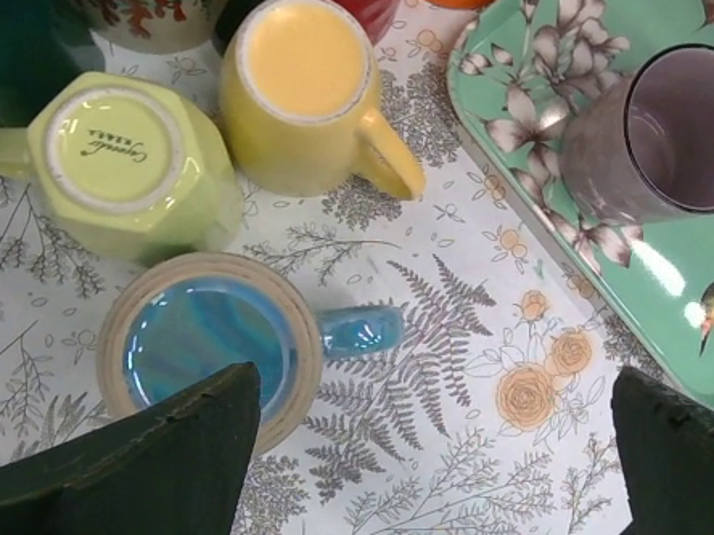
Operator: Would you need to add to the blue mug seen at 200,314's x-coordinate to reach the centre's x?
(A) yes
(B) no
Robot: (A)
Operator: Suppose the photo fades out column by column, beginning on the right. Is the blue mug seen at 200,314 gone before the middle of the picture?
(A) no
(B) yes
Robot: (A)
